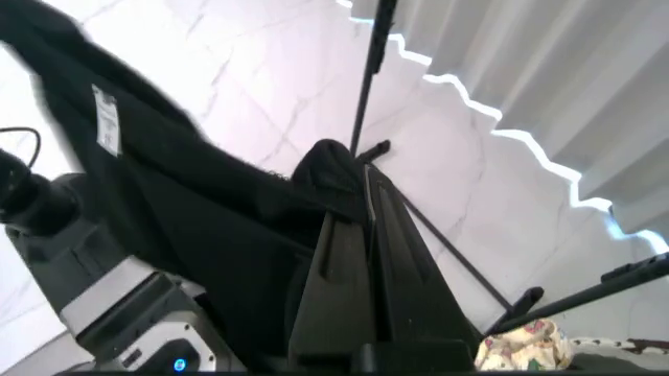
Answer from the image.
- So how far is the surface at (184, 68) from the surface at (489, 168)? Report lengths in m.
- Approximately 1.35 metres.
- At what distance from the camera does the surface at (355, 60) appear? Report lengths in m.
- Around 1.59 metres.
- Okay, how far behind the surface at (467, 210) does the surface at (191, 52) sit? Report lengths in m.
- Depth difference is 0.29 metres.
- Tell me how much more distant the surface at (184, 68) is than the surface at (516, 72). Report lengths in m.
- The gap is 0.22 metres.
